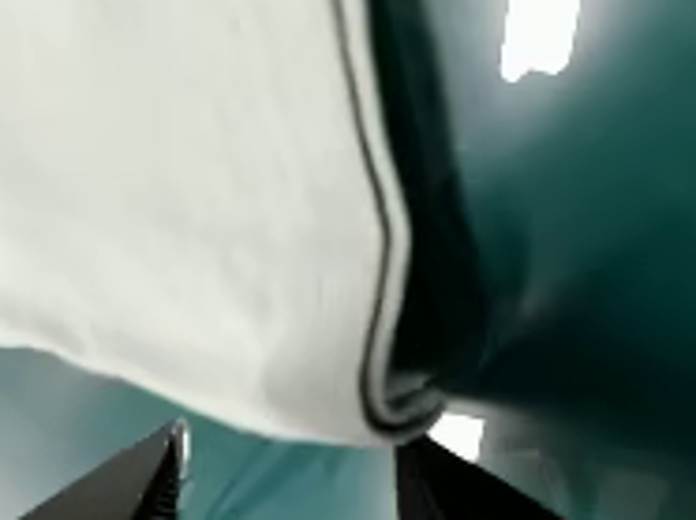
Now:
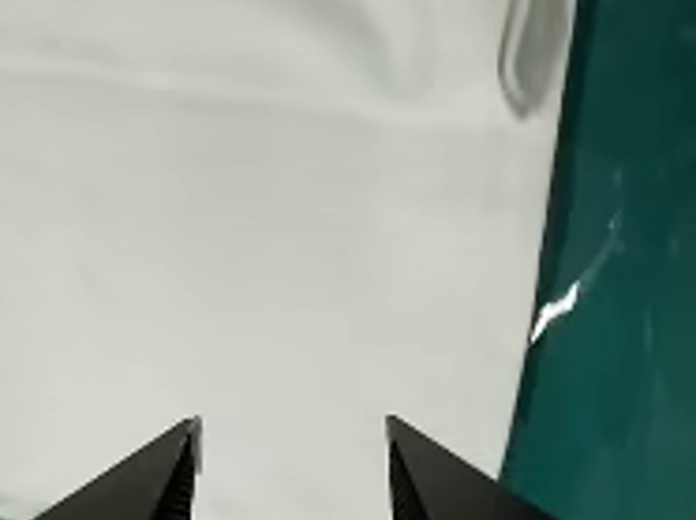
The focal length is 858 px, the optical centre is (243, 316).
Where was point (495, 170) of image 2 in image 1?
out of view
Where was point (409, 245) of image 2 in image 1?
out of view
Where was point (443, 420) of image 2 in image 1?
out of view
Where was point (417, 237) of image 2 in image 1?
out of view
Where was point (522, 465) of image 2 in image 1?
out of view
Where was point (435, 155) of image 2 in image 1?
out of view
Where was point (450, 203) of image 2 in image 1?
out of view
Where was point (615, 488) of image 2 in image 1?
out of view
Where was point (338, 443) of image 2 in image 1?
out of view
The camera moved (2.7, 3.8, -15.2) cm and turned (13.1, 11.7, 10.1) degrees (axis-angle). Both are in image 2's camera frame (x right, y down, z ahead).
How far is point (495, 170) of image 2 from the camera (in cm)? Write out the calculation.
In image 1: out of view, so can't triangulate
Depth ~ 25.4 cm
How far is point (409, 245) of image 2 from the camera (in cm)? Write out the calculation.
In image 1: out of view, so can't triangulate
Depth ~ 27.5 cm
